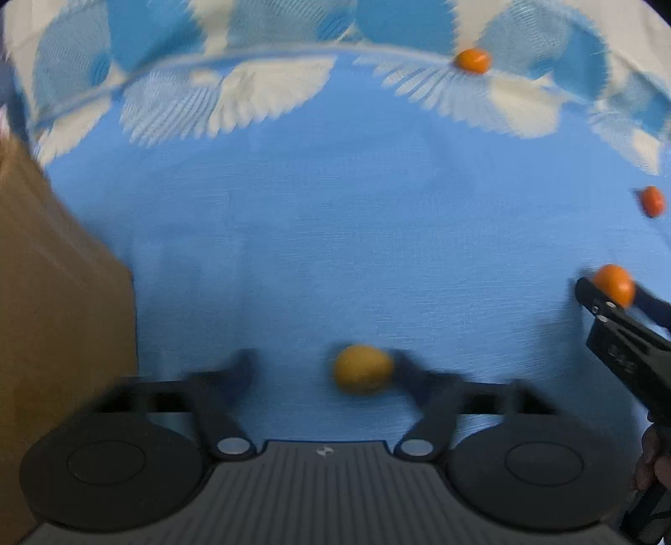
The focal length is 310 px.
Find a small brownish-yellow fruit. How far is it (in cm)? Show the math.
Position in the image: (362, 369)
Endpoints: (359, 394), (367, 346)
Span in pixels = √((367 − 359)² + (394 − 346)²) = 49 px
Physical span ≈ 2.3 cm
Depth = focal length × physical span / span in pixels = 310 × 2.3 / 49 = 14.6 cm
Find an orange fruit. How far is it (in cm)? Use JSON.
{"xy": [474, 59], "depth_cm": 27.3}
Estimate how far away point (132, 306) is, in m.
0.169
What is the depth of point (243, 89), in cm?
25.8
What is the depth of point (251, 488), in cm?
4.6
